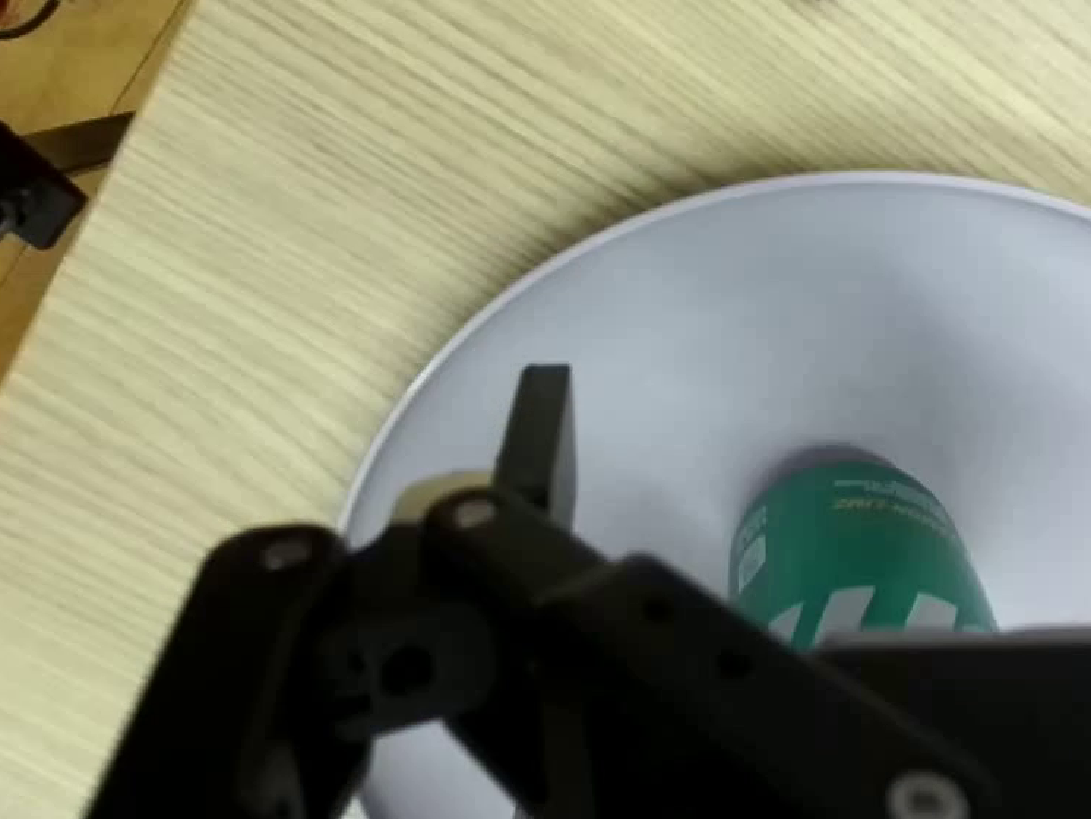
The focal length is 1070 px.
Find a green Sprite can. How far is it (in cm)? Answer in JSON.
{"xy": [848, 560], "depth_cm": 20.9}
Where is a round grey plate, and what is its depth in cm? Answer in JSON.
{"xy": [914, 316], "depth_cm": 24.7}
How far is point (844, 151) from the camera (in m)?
0.242
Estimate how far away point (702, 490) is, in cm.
26.3
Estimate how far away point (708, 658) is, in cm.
8.3
